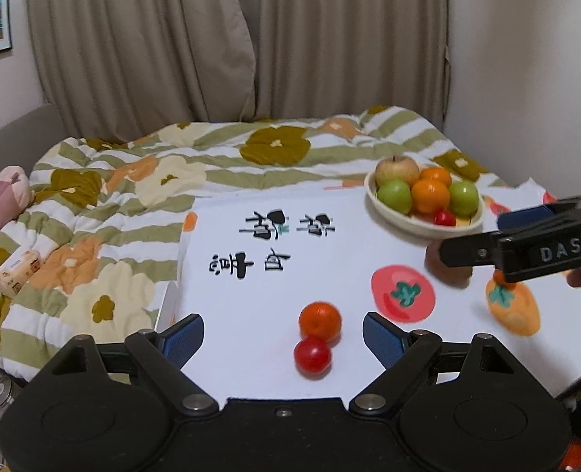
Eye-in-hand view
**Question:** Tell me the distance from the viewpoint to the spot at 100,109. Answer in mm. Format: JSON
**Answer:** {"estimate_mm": 1203}

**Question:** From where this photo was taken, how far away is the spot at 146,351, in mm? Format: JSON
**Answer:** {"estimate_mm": 80}

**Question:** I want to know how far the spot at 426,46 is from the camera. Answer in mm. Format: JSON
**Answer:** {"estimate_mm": 1177}

